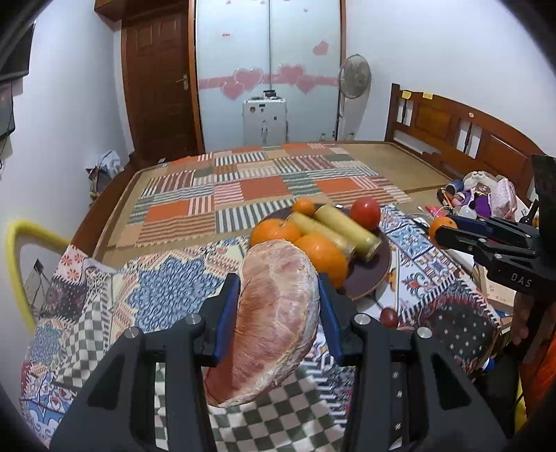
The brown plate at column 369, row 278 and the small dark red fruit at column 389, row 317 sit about 6cm from each other.
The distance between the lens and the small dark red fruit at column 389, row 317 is 19cm.
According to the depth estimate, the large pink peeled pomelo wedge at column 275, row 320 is 10cm from the camera.
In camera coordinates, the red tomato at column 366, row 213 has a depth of 28cm.
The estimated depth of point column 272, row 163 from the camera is 106cm.
